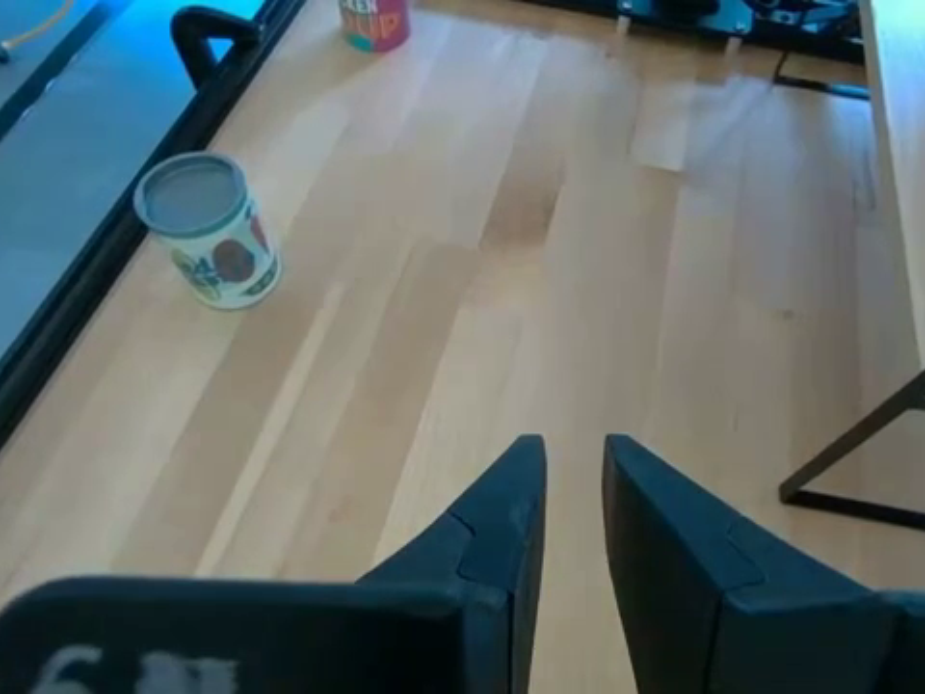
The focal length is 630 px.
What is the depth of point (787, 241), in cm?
48.7
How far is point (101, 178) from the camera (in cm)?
163.8
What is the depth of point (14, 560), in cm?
34.9
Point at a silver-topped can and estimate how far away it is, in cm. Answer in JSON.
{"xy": [193, 201], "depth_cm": 38.0}
